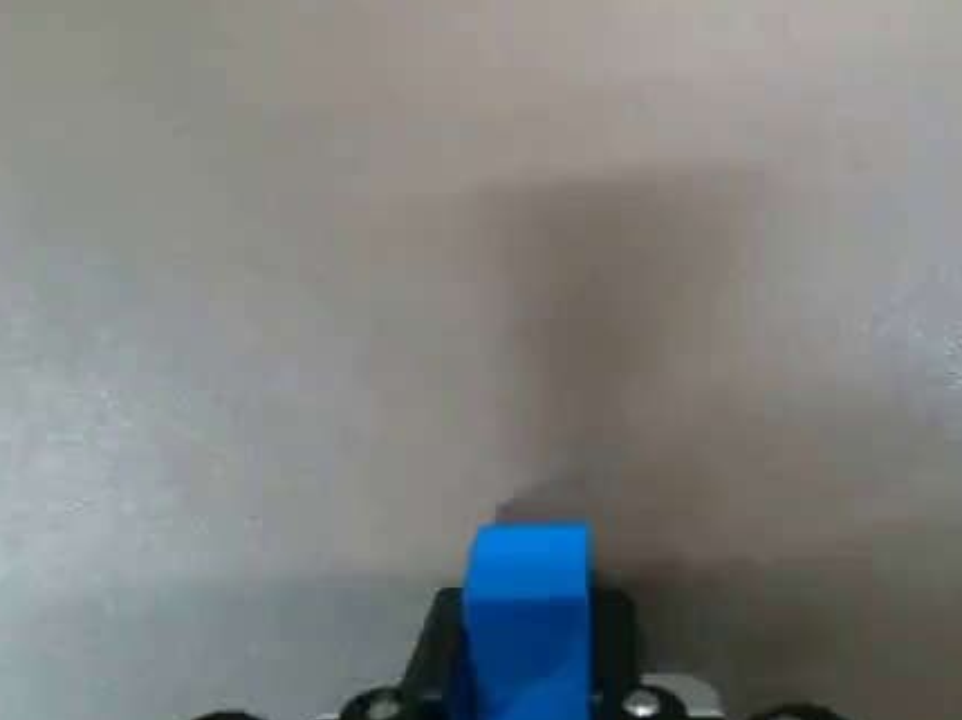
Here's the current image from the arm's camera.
[request] Give the straight-line distance between the small blue magnetic cube near (528, 577) and the tool tip. Give it in centimeters.
[reply] 2.8 centimeters.
